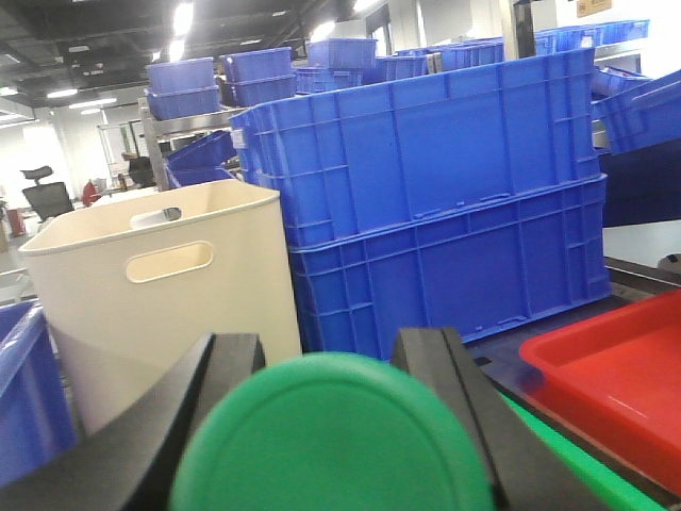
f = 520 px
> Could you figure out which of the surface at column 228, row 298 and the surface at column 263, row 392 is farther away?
the surface at column 228, row 298
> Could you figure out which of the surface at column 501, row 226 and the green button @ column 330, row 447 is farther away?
the surface at column 501, row 226
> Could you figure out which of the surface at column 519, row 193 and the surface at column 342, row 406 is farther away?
the surface at column 519, row 193
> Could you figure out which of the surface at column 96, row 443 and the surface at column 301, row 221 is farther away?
the surface at column 301, row 221
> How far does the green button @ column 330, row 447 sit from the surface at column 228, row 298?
44.0 centimetres
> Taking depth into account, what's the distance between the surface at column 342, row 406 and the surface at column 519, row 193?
60.3 centimetres
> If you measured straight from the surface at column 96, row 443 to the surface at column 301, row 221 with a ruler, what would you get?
47.6 centimetres
